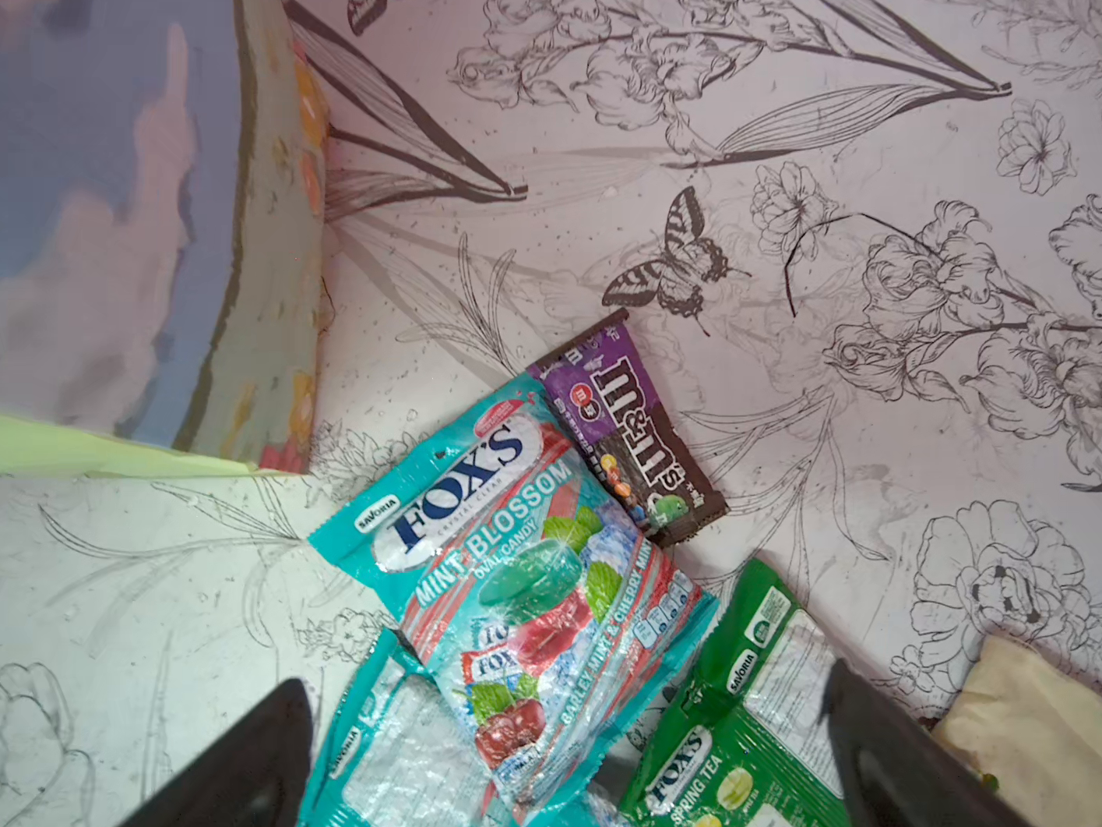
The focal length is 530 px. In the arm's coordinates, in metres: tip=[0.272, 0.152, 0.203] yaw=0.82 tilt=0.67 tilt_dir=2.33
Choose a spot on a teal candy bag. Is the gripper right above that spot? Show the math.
Teal candy bag: pixel (552, 620)
Spot straight below the gripper: (554, 598)
Error right in the picture ≈ -0.001 m
Error up in the picture ≈ -0.011 m
Picture right, in the arm's axes = (cos(yaw), sin(yaw)) = (cos(0.82), sin(0.82)) = (0.682, 0.731)
Picture up, in the arm's axes = (-sin(yaw), cos(yaw)) = (-0.731, 0.682)
Move = error right × picture right + error up × picture up = -0.001 × (0.682, 0.731) + (-0.011) × (-0.731, 0.682) = (0.007, -0.008) m
Target = tip + move = (0.272, 0.152) + (0.007, -0.008) = (0.279, 0.144) m
Length of the move = √(0.007² + (-0.008)²) = 0.011 m
Lined up (within 0.02 m)? 0.011 < 0.02, so yes
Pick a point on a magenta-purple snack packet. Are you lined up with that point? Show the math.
Magenta-purple snack packet: pixel (593, 376)
Spot straight below the gripper: (554, 598)
Error right in the picture ≈ 0.020 m
Error up in the picture ≈ 0.106 m
Picture right, in the arm's axes = (cos(yaw), sin(yaw)) = (cos(0.82), sin(0.82)) = (0.682, 0.731)
Picture up, in the arm's axes = (-sin(yaw), cos(yaw)) = (-0.731, 0.682)
Move = error right × picture right + error up × picture up = 0.020 × (0.682, 0.731) + 0.106 × (-0.731, 0.682) = (-0.064, 0.087) m
Target = tip + move = (0.272, 0.152) + (-0.064, 0.087) = (0.208, 0.239) m
Length of the move = √((-0.064)² + 0.087²) = 0.108 m
Lined up (within 0.02 m)? 0.108 ≥ 0.02, so no
